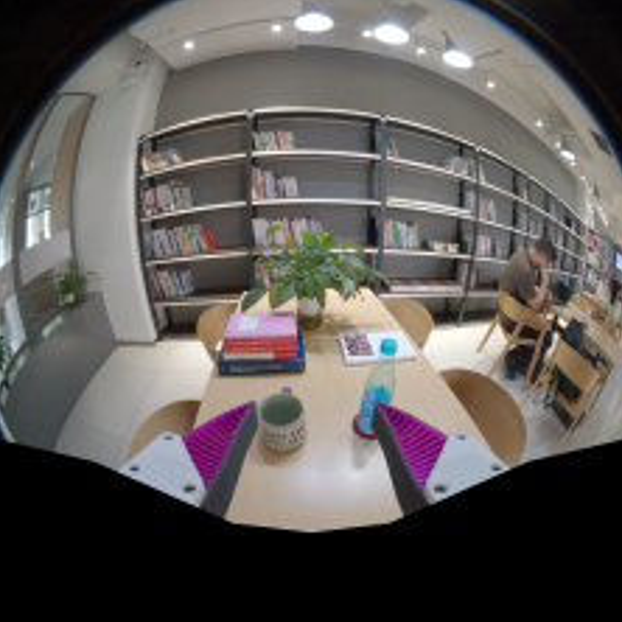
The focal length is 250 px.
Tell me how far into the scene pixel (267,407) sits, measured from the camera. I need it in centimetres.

48.6 cm

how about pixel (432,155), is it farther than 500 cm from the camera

no

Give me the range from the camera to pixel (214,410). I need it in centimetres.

54.6 cm

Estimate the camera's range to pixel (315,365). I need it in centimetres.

73.1 cm

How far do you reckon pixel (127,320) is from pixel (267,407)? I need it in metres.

2.297 m

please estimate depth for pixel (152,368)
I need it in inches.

69.7 in

